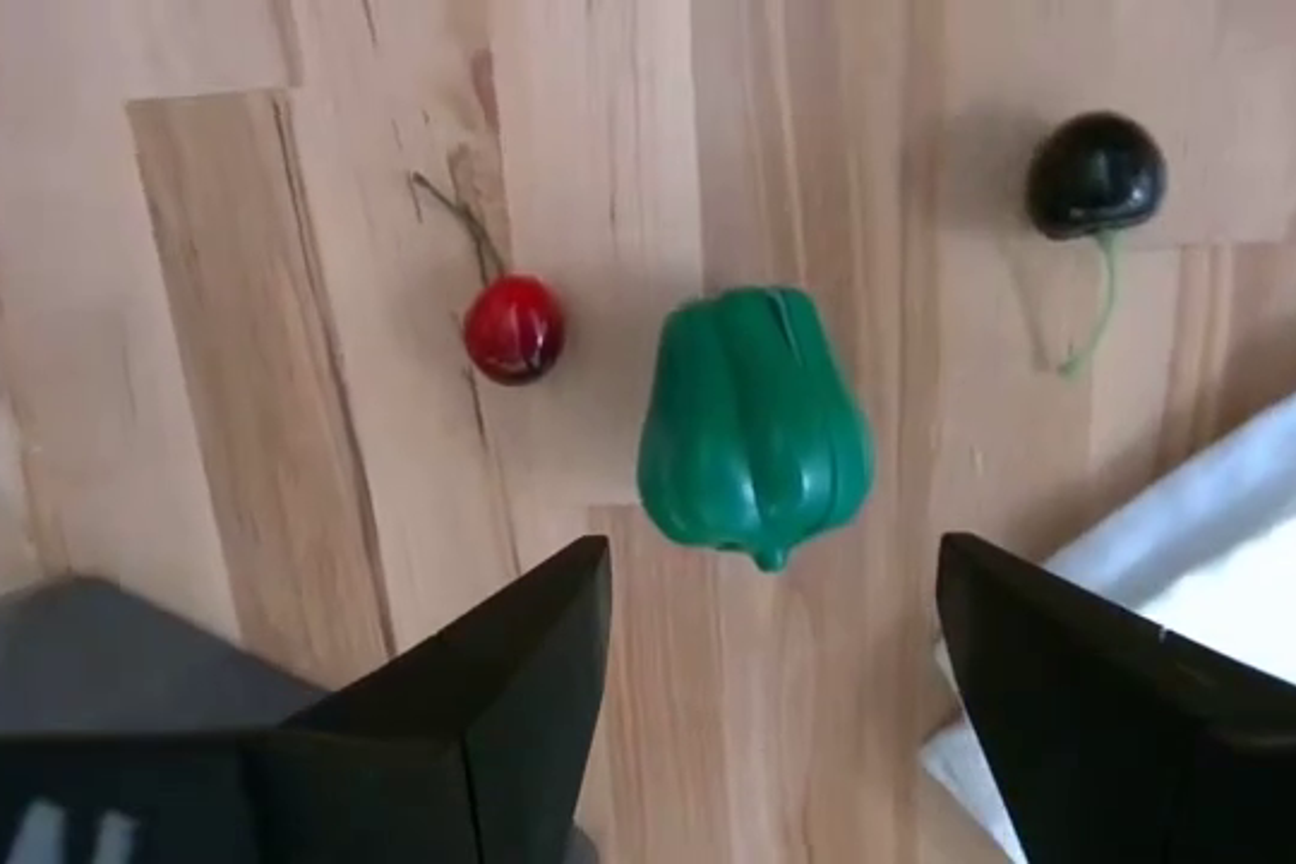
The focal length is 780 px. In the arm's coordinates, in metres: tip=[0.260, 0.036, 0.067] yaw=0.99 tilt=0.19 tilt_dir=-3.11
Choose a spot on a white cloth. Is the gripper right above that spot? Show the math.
White cloth: at (1273, 553)
Spot straight below the gripper: (789, 496)
Offset right in the image ≈ 0.104 m
Offset up in the image ≈ -0.019 m
Image right, in the arm's axes = (cos(yaw), sin(yaw)) = (cos(0.99), sin(0.99)) = (0.549, 0.836)
Image up, in the arm's axes = (-sin(yaw), cos(yaw)) = (-0.836, 0.549)
Move = offset right × image right + offset up × image up = 0.104 × (0.549, 0.836) + (-0.019) × (-0.836, 0.549) = (0.073, 0.077) m
Target = tip + move = (0.260, 0.036) + (0.073, 0.077) = (0.333, 0.113) m
Length of the move = √(0.073² + 0.077²) = 0.106 m
Lined up (within 0.02 m)? 0.106 ≥ 0.02, so no
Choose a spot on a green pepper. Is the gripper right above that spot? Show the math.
Green pepper: at (752, 452)
Spot straight below the gripper: (789, 496)
Offset right in the image ≈ -0.008 m
Offset up in the image ≈ 0.008 m
Image right, in the arm's axes = (cos(yaw), sin(yaw)) = (cos(0.99), sin(0.99)) = (0.549, 0.836)
Image up, in the arm's axes = (-sin(yaw), cos(yaw)) = (-0.836, 0.549)
Move = offset right × image right + offset up × image up = -0.008 × (0.549, 0.836) + 0.008 × (-0.836, 0.549) = (-0.011, -0.002) m
Target = tip + move = (0.260, 0.036) + (-0.011, -0.002) = (0.249, 0.034) m
Length of the move = √((-0.011)² + (-0.002)²) = 0.011 m
Lined up (within 0.02 m)? 0.011 < 0.02, so yes
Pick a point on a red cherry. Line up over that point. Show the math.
Red cherry: at (512, 330)
Spot straight below the gripper: (789, 496)
Offset right in the image ≈ -0.061 m
Offset up in the image ≈ 0.028 m
Image right, in the arm's axes = (cos(yaw), sin(yaw)) = (cos(0.99), sin(0.99)) = (0.549, 0.836)
Image up, in the arm's axes = (-sin(yaw), cos(yaw)) = (-0.836, 0.549)
Move = offset right × image right + offset up × image up = -0.061 × (0.549, 0.836) + 0.028 × (-0.836, 0.549) = (-0.057, -0.036) m
Target = tip + move = (0.260, 0.036) + (-0.057, -0.036) = (0.203, 0.000) m
Length of the move = √((-0.057)² + (-0.036)²) = 0.067 m
Lined up before moving (within 0.02 m)? 0.067 ≥ 0.02, so no
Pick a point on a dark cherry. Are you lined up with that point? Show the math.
Dark cherry: at (1095, 176)
Spot straight below the gripper: (789, 496)
Offset right in the image ≈ 0.057 m
Offset up in the image ≈ 0.059 m
Image right, in the arm's axes = (cos(yaw), sin(yaw)) = (cos(0.99), sin(0.99)) = (0.549, 0.836)
Image up, in the arm's axes = (-sin(yaw), cos(yaw)) = (-0.836, 0.549)
Move = offset right × image right + offset up × image up = 0.057 × (0.549, 0.836) + 0.059 × (-0.836, 0.549) = (-0.018, 0.080) m
Target = tip + move = (0.260, 0.036) + (-0.018, 0.080) = (0.242, 0.116) m
Length of the move = √((-0.018)² + 0.080²) = 0.082 m
Lined up (within 0.02 m)? 0.082 ≥ 0.02, so no
